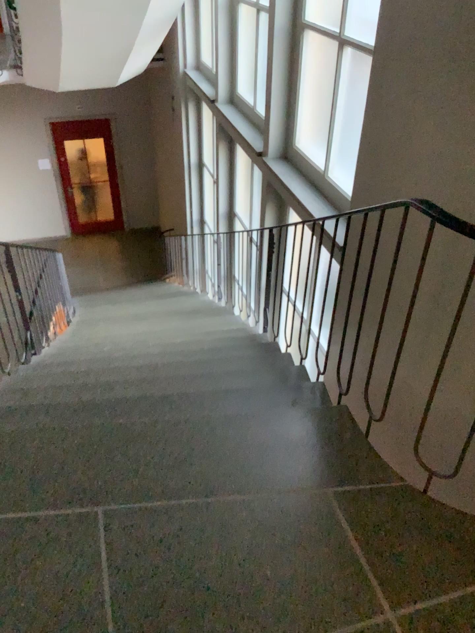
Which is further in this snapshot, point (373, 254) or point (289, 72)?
point (289, 72)

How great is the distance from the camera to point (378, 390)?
265cm

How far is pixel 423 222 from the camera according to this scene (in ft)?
7.16

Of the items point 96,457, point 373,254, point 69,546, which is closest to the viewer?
point 69,546

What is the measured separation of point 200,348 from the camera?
347 cm

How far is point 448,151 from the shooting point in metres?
1.98

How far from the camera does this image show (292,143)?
3.97 m

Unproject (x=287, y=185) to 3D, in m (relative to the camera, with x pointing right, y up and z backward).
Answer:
(0.38, 0.93, -3.95)

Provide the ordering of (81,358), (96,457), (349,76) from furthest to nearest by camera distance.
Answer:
(81,358)
(349,76)
(96,457)

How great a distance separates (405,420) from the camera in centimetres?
251

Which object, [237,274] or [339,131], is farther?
[237,274]

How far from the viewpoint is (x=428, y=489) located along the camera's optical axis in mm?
2281

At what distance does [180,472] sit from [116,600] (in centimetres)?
45

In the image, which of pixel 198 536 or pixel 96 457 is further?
pixel 96 457

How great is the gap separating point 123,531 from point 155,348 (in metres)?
1.98

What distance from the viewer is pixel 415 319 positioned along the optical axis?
2277 mm

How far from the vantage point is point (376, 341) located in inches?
92.0

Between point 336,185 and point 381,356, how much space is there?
1.39m

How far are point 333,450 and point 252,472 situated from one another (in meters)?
0.31

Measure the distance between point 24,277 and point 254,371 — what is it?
1665 millimetres

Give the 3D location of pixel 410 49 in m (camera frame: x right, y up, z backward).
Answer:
(0.69, 1.03, -2.09)

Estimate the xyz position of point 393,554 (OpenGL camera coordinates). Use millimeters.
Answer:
(462, -719, -1558)

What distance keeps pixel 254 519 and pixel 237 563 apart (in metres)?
0.16
